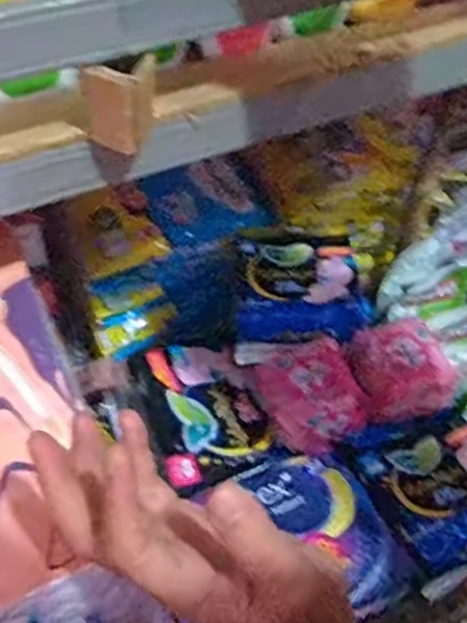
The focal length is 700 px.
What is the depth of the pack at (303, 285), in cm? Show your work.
Endpoints: (236, 267), (374, 267)
Actual size ≈ 13.9 cm
Apparent size = 374 - 236 = 138 px
Depth = focal length × actual size / apparent size = 700 × 13.9 / 138 = 70.5 cm
